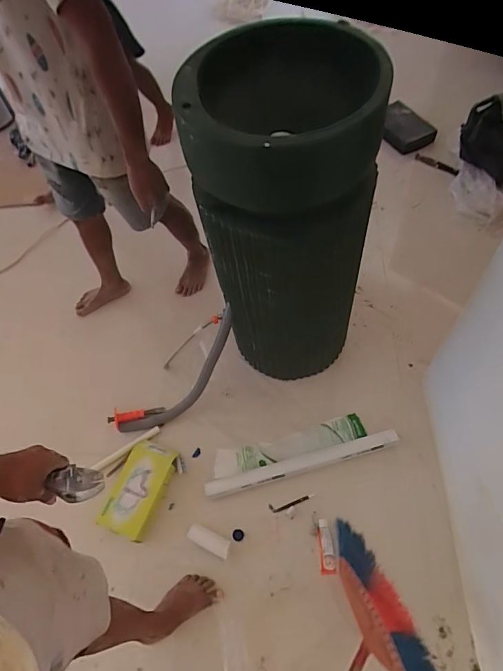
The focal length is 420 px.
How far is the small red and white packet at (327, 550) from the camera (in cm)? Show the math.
Edge pixels: (323, 519), (328, 575)
Physical size: about 16.1 cm
Apparent size = sqrt((328 - 323)^2 + (575 - 519)^2) = 56 px
Depth = focal length * physical size / apparent size = 420 * 16.1 / 56 = 120.8 cm
